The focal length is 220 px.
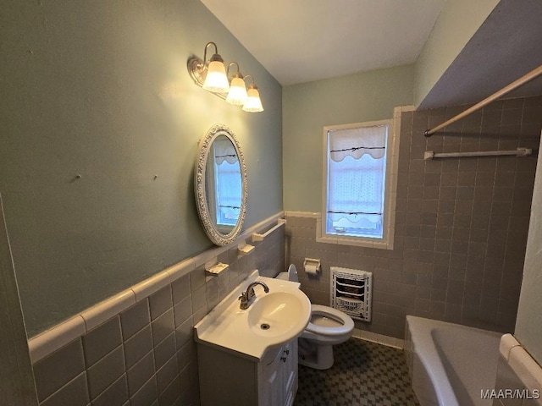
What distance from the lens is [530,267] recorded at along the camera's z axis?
613mm

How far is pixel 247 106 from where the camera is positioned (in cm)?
131

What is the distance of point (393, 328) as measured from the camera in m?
2.02

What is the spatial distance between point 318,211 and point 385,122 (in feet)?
3.16

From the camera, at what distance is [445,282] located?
1828 mm

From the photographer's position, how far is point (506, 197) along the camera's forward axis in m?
1.61

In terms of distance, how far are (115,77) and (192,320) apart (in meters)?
1.05

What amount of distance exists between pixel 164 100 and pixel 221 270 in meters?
0.83

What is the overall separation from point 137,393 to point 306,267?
1.60 m

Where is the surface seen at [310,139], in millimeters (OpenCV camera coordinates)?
(374, -600, 2096)

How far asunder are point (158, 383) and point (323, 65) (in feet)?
7.25

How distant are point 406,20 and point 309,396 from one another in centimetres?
250

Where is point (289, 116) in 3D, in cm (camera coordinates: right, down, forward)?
(18, -84, 213)

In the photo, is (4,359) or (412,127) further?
(412,127)

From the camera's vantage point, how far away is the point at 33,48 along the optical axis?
0.55m

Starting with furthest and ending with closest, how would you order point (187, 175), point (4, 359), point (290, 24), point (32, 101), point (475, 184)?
point (475, 184)
point (290, 24)
point (187, 175)
point (32, 101)
point (4, 359)

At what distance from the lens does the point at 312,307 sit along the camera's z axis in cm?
203

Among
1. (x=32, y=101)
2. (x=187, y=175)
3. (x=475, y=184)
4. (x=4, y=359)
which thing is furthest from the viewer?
(x=475, y=184)

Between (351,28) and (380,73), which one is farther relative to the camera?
(380,73)

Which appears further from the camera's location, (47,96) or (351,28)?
(351,28)

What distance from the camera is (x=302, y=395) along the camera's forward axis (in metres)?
1.58

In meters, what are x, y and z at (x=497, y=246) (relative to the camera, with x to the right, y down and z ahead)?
(1.71, 0.33, 1.67)

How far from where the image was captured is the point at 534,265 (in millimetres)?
596
